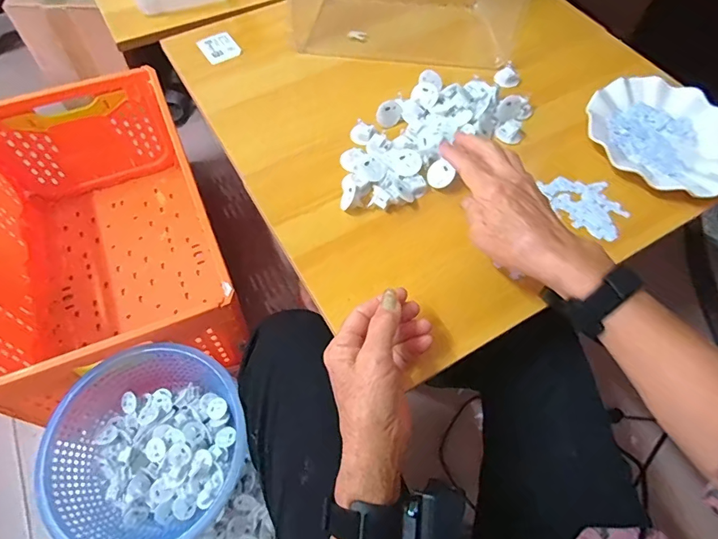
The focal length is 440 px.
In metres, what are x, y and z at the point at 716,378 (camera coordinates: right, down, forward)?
(0.240, 0.073, 0.315)

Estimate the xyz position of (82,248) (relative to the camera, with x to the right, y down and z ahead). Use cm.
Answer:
(-66.0, -4.9, 99.3)

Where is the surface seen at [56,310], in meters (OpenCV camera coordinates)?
(-0.655, 0.089, 0.899)

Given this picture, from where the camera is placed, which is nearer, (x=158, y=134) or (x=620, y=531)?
(x=620, y=531)

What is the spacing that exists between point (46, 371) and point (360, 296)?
484mm

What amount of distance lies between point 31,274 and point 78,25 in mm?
594

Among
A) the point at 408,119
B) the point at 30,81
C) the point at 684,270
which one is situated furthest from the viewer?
the point at 30,81

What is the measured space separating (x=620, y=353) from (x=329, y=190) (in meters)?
0.33

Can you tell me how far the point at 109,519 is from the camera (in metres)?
0.59

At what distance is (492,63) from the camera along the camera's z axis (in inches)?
24.41

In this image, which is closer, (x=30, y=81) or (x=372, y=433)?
(x=372, y=433)

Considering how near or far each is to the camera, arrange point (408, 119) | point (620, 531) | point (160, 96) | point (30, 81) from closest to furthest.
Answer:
point (620, 531)
point (408, 119)
point (160, 96)
point (30, 81)

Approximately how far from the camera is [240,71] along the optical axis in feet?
1.99

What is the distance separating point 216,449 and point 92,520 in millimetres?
179

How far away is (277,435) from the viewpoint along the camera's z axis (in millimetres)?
430

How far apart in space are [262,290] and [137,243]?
1.085 ft

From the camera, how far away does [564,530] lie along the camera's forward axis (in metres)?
0.55

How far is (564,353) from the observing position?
25.49 inches

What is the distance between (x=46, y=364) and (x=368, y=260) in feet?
1.60

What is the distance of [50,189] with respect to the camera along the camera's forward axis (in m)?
1.01

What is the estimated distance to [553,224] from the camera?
38.0 centimetres

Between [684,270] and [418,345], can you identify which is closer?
[418,345]

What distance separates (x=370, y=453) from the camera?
1.026 feet
